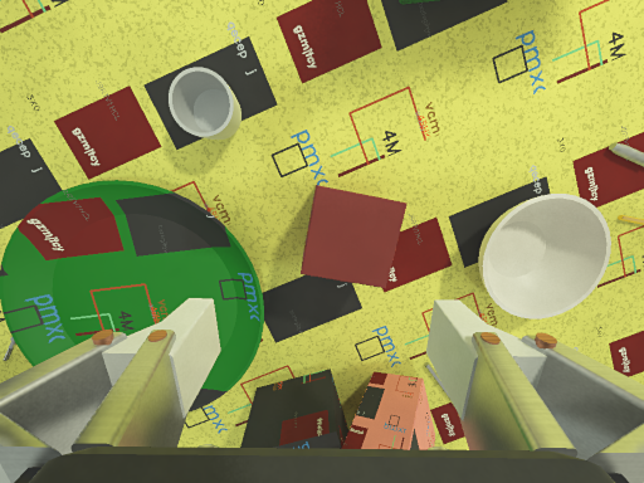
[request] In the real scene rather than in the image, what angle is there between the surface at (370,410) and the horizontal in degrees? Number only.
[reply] 90
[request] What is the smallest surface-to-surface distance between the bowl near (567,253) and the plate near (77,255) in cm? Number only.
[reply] 15
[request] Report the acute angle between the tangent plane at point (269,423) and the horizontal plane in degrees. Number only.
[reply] 90
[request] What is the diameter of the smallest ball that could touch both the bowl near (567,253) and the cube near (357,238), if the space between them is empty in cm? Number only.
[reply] 7
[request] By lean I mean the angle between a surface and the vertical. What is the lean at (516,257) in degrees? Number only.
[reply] 90
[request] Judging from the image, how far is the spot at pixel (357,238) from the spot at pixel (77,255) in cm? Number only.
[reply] 20
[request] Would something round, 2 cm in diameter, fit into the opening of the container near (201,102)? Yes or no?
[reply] yes
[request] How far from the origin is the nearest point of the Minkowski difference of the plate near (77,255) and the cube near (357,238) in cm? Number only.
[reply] 3
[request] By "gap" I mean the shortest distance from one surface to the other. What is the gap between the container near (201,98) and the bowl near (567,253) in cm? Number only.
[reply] 18
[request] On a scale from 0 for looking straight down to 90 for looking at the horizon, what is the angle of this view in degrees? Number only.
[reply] 12
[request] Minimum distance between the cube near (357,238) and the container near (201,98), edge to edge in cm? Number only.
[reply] 6
